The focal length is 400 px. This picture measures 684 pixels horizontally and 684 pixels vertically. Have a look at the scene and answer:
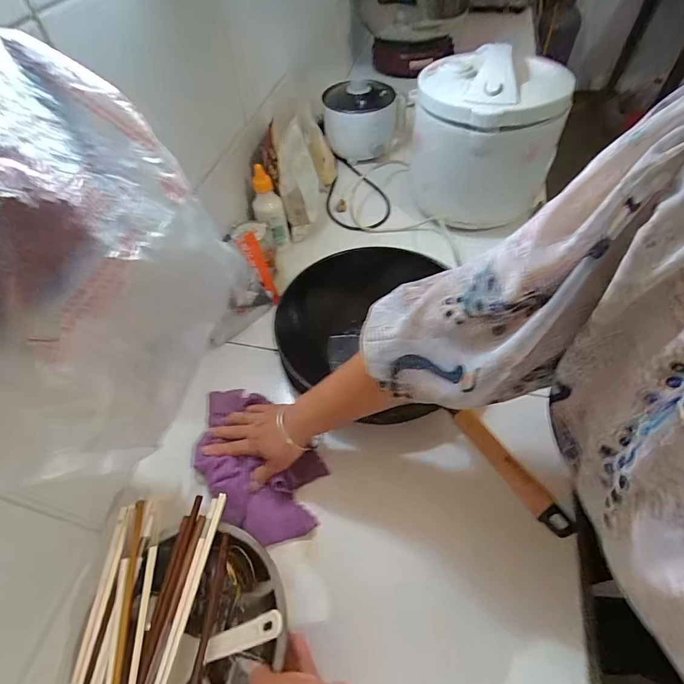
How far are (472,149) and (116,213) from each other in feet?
1.903

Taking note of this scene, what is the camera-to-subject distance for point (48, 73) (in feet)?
0.846

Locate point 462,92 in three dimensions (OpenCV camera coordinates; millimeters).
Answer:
(188, -388, 625)

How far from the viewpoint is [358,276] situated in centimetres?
68.9

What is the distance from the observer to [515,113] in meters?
0.613

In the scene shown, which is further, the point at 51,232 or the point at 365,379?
the point at 365,379

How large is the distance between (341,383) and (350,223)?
0.508 m

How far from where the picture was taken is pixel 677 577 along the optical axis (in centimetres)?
23.8

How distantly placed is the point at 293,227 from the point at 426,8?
0.795m

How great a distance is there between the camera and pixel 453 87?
64.0cm

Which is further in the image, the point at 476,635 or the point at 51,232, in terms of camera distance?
the point at 476,635

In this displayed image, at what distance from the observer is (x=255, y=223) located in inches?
28.46

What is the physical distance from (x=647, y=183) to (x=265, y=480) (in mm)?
498

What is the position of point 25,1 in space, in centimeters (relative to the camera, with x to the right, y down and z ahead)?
(-26.9, -29.0, 34.2)

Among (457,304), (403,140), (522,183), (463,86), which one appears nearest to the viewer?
(457,304)

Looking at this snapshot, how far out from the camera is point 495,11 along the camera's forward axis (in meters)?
1.387

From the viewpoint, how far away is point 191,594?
1.382ft

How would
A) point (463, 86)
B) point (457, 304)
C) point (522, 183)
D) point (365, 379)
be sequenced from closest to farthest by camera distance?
point (457, 304)
point (365, 379)
point (463, 86)
point (522, 183)

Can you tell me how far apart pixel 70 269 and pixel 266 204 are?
1.781 feet

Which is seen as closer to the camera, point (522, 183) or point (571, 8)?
point (522, 183)

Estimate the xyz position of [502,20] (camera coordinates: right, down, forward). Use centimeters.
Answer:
(58.6, -117.1, 146.6)

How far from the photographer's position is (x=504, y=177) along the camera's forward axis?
0.727 meters

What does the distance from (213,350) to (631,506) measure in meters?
0.579
